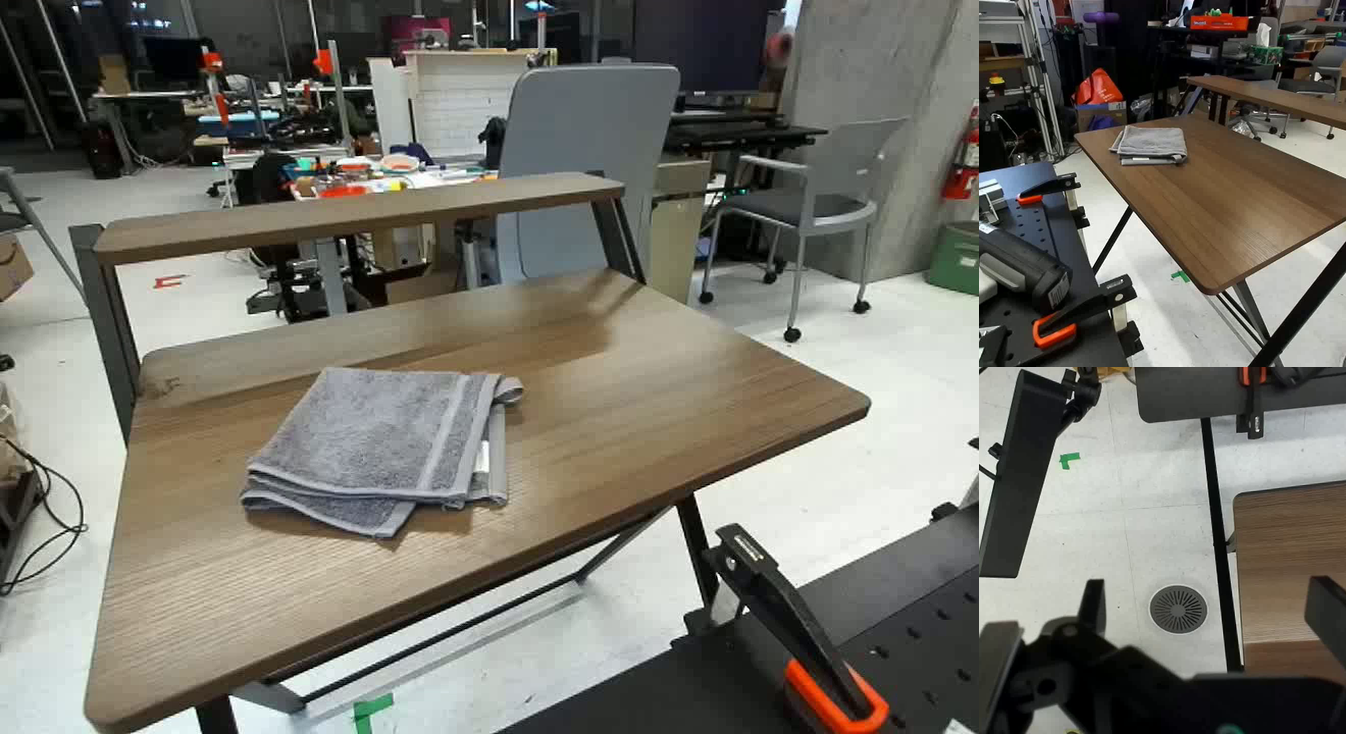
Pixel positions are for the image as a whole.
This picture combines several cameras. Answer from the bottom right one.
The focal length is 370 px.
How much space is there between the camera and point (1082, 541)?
5.009ft

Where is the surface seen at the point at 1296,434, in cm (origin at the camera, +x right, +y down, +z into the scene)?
(45.0, -39.0, 128.0)

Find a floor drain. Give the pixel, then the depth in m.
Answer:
(1177, 608), 1.635 m

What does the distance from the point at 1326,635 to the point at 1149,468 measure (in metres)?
1.277

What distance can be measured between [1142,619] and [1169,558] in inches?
13.26

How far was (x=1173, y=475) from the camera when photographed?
138.1 cm

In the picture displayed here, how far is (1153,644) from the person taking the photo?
1.744 meters

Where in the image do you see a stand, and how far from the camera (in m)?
(1022,475), 0.284 m

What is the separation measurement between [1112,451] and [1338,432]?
0.769 m

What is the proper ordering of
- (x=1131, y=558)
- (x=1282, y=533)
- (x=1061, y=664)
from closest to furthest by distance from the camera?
(x=1061, y=664)
(x=1282, y=533)
(x=1131, y=558)

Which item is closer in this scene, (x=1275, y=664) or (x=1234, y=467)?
(x=1275, y=664)

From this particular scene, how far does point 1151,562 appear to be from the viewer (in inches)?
61.11

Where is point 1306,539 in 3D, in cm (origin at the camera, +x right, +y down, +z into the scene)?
(24.2, -1.8, 64.1)

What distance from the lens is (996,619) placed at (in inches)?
67.08

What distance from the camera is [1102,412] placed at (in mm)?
1296

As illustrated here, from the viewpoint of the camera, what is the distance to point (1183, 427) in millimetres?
1303

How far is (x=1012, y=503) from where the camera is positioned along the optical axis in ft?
0.968

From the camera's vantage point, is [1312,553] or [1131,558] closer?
[1312,553]

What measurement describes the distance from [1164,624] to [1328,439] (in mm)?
975
